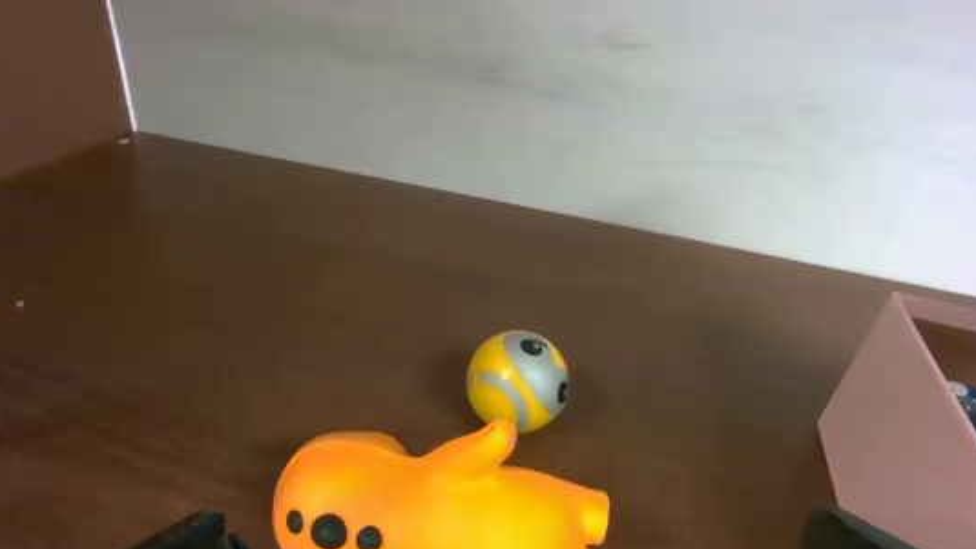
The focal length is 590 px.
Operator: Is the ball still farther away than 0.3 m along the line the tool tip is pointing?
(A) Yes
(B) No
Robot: B
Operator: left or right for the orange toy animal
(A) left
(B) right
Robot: A
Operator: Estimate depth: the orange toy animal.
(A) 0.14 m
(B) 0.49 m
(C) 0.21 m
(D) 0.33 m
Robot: C
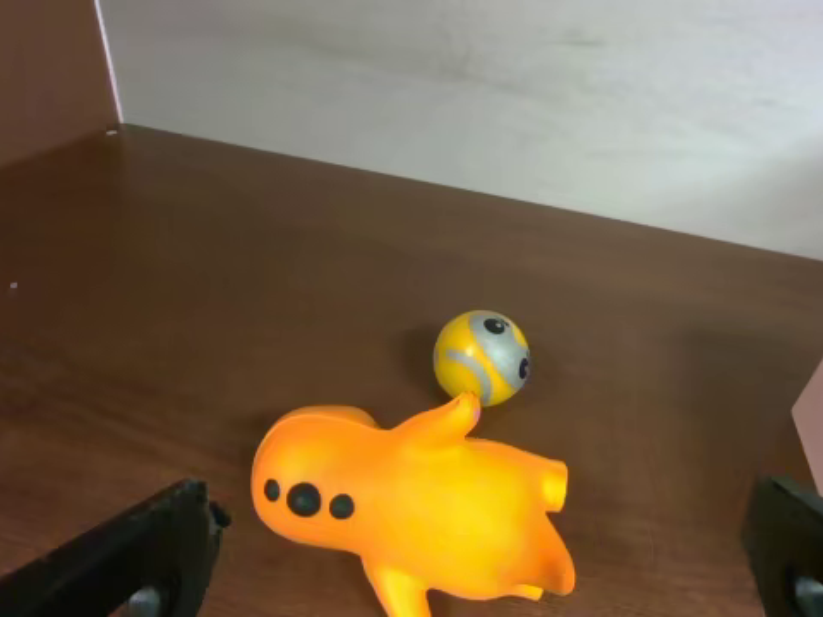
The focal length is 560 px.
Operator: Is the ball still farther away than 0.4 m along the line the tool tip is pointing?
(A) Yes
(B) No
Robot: B
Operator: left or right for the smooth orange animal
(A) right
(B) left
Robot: B
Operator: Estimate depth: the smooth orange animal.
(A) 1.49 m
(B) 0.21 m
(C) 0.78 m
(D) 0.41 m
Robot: B
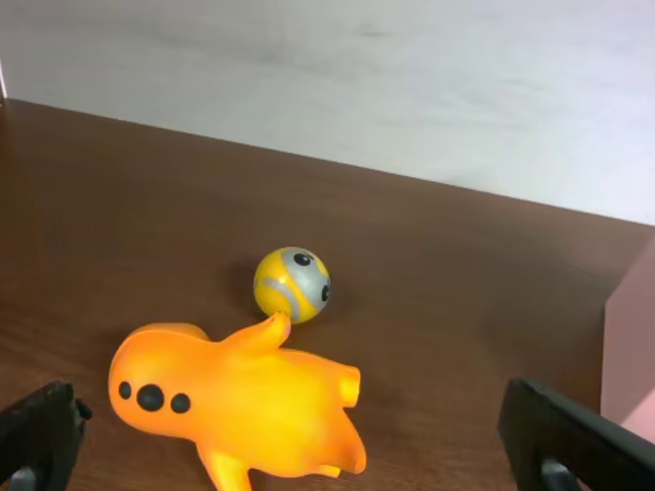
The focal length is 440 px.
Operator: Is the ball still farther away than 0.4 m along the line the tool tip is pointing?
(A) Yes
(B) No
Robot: B
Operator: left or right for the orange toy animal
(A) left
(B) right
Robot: A
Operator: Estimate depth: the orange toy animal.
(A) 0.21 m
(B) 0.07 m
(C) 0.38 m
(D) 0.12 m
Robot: A
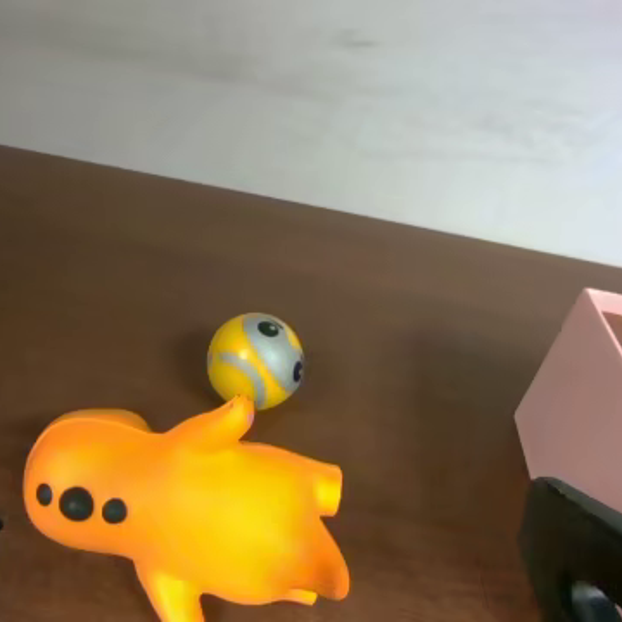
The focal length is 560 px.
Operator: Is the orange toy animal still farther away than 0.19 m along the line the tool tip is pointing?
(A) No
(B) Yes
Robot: A
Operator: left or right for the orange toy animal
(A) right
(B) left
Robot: B
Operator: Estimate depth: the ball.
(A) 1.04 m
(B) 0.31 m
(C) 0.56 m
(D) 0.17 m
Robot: B
